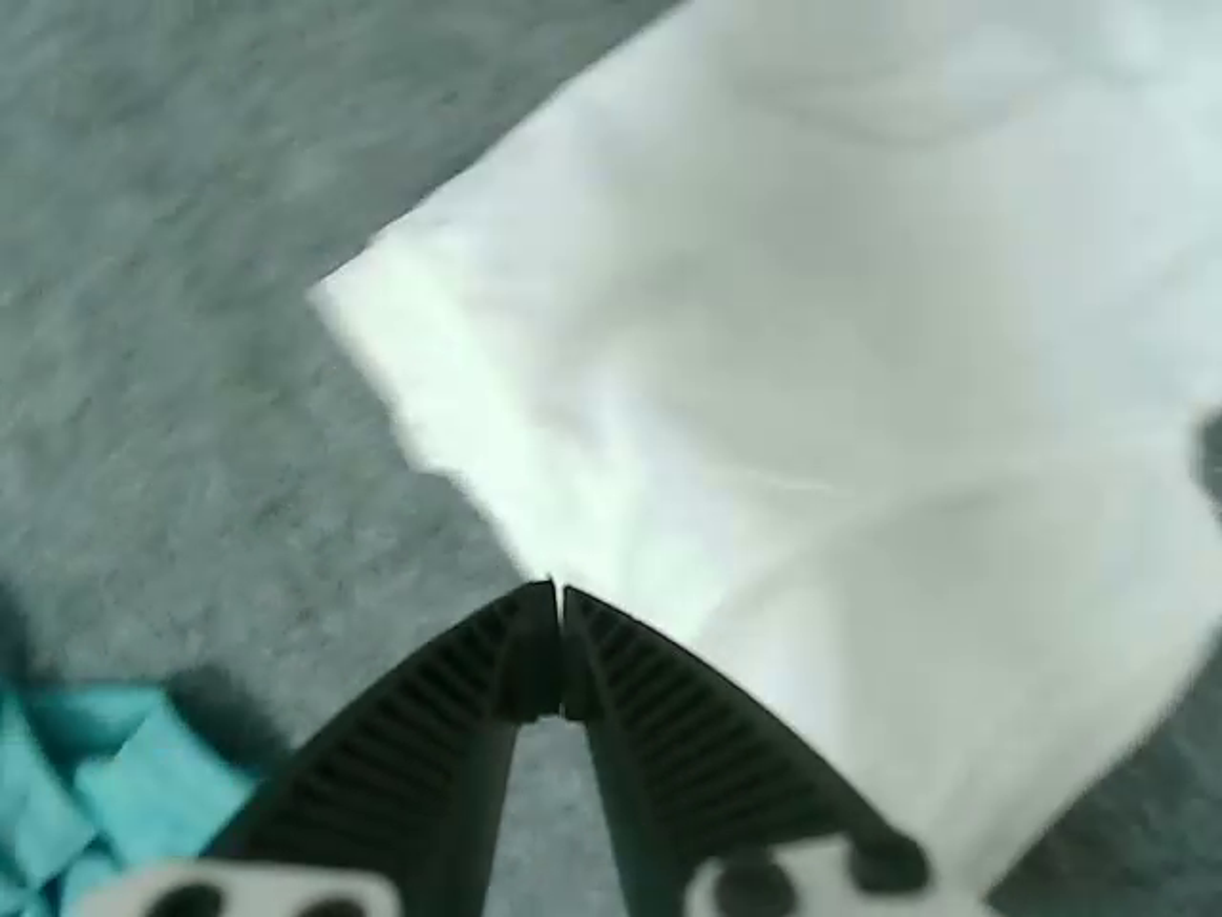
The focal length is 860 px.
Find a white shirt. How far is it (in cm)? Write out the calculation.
Pixel: (860, 383)
Edge pixels: (403, 447), (1196, 447)
Size in the image = 1196 − 403 = 793 px
Physical size ≈ 19.0 cm
Depth = focal length × physical size ÷ size in the image = 860 × 19.0 ÷ 793 = 20.6 cm
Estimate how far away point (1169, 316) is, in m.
0.20
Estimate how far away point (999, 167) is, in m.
0.20
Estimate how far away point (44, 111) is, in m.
0.23
